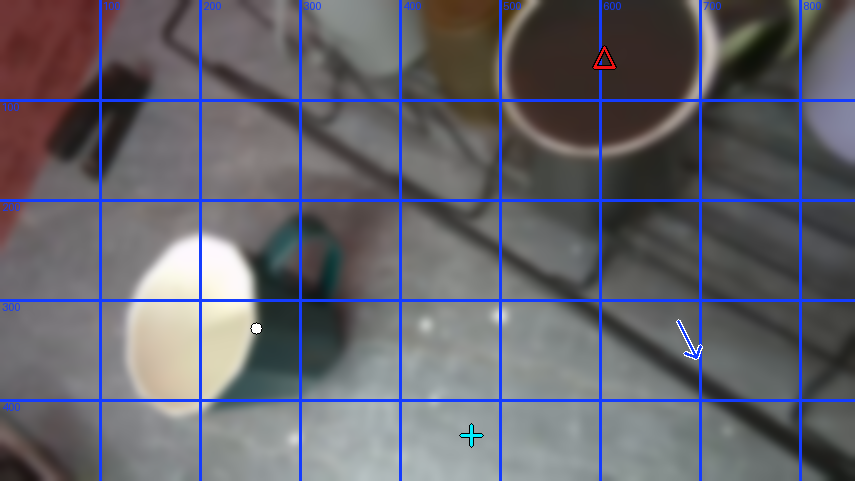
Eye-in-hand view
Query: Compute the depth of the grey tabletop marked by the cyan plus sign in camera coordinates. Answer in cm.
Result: 29.5 cm
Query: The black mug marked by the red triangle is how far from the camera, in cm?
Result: 19.5 cm
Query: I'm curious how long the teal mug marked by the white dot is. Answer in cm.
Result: 11.8 cm
